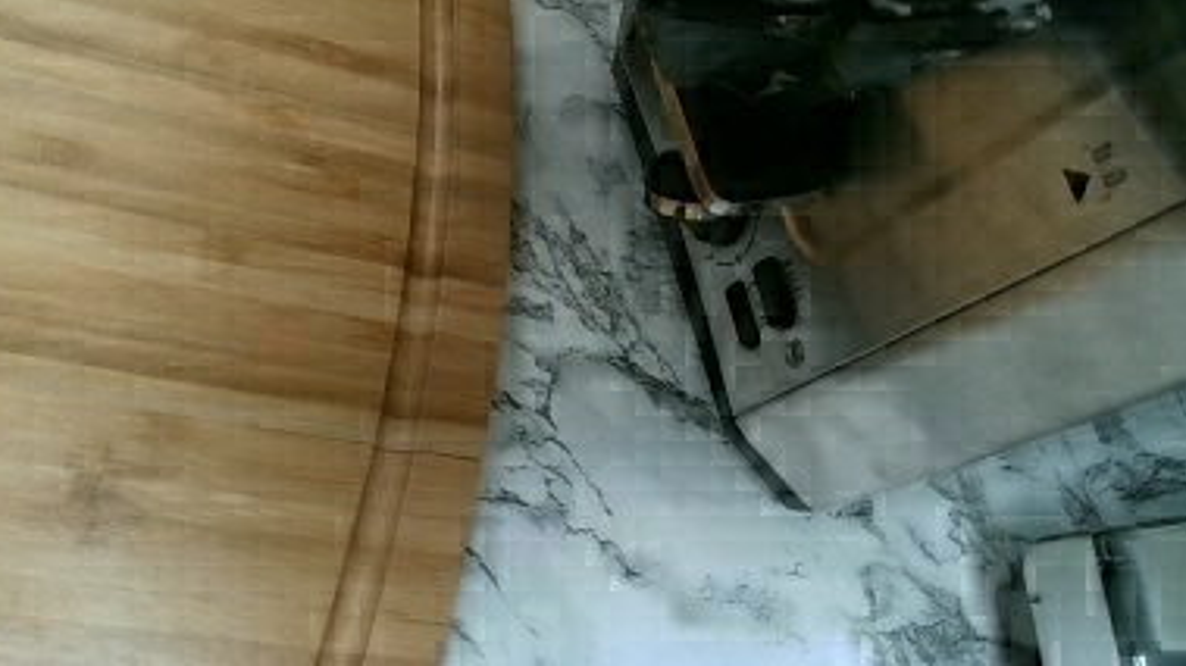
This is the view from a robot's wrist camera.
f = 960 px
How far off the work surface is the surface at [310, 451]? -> It's 1.8 cm up.
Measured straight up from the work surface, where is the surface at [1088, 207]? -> Its height is 14.2 cm.
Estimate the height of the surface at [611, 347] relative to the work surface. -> Its height is 0.0 cm.
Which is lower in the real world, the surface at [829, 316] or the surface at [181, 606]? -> The surface at [181, 606] is lower.
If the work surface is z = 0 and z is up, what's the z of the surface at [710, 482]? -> It's 0.0 cm up.
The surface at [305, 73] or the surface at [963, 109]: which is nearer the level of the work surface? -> The surface at [305, 73] is lower.
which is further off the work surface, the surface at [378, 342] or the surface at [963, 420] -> The surface at [963, 420] is higher.
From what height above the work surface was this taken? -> The camera is at 24.2 cm.
